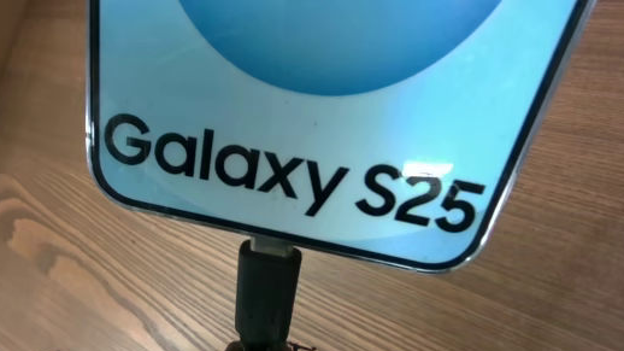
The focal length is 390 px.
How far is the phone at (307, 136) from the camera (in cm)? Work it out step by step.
True span ≈ 7.2 cm
Edge pixels: (87, 136), (531, 136)
Span in pixels = 531 − 87 = 444 px
Depth = focal length × true span ÷ span in pixels = 390 × 7.2 ÷ 444 = 6.3 cm
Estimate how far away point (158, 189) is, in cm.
7.0
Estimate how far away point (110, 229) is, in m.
0.502
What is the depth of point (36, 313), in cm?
54.6
